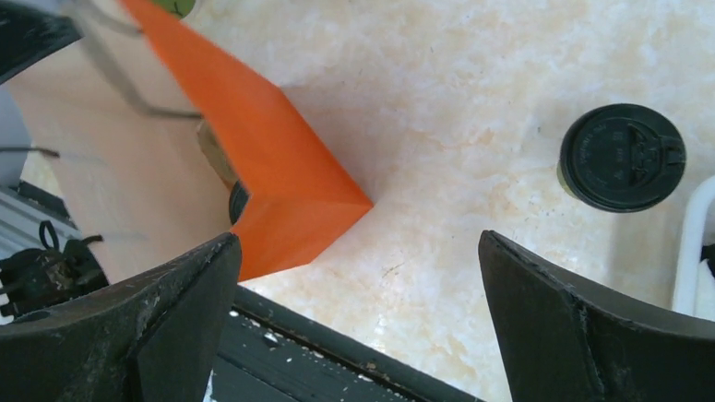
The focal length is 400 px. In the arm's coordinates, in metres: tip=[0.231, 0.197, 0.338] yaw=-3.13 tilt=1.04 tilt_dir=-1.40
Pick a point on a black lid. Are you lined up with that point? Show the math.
Black lid: pixel (624, 146)
Going straight down, the gripper lands at: (438, 242)
Error right in the image ≈ 0.160 m
Error up in the image ≈ 0.074 m
Image right, in the arm's axes = (cos(yaw), sin(yaw)) = (cos(-3.13), sin(-3.13)) = (-1.000, -0.012)
Image up, in the arm's axes = (-sin(yaw), cos(yaw)) = (0.012, -1.000)
Move = error right × image right + error up × image up = 0.160 × (-1.000, -0.012) + 0.074 × (0.012, -1.000) = (-0.159, -0.076) m
New position = tip + move = (0.231, 0.197) + (-0.159, -0.076) = (0.072, 0.121) m
Distance to move = √((-0.159)² + (-0.076)²) = 0.176 m
Lined up (within 0.02 m)? 0.176 ≥ 0.02, so no
